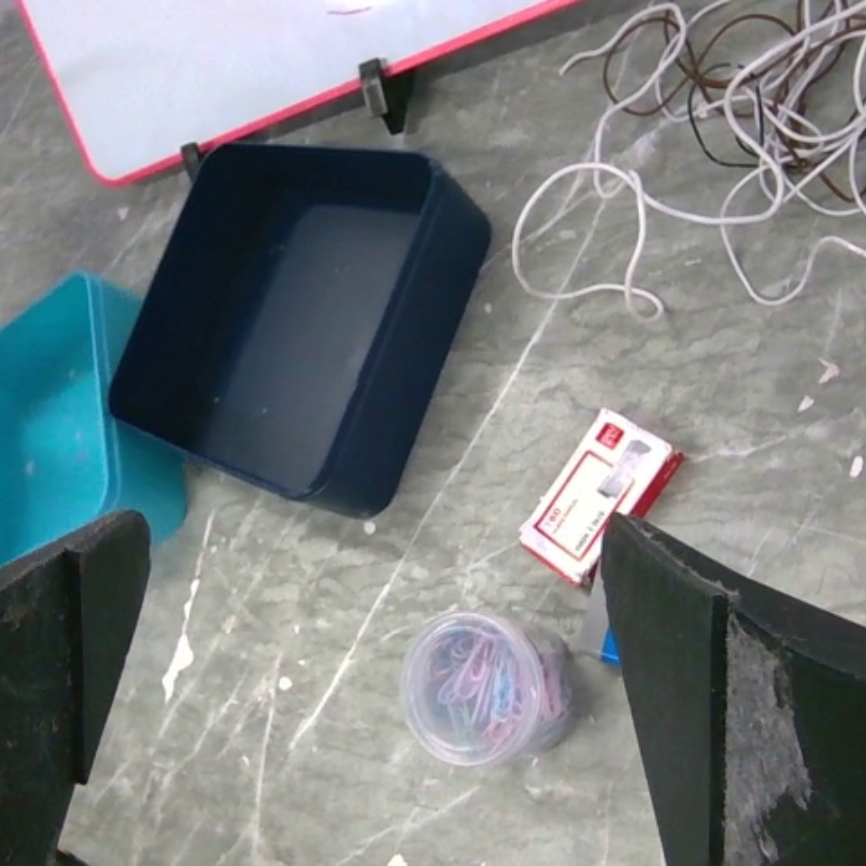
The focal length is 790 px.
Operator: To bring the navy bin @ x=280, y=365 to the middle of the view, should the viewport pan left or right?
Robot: Left
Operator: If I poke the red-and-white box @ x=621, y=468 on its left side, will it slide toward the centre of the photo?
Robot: No
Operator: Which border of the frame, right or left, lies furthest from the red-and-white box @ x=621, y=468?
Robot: Left
